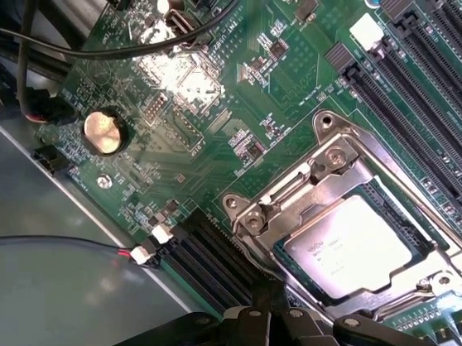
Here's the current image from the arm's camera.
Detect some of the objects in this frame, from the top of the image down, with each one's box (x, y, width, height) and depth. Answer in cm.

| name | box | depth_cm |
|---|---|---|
| black cable | [17, 0, 21, 121] | 12.6 |
| silver screw | [325, 147, 21, 20] | 12.8 |
| silver screw | [97, 174, 16, 16] | 17.1 |
| metal CPU socket | [284, 195, 128, 105] | 14.1 |
| silver screw | [226, 198, 12, 11] | 15.7 |
| silver screw | [344, 319, 16, 9] | 10.3 |

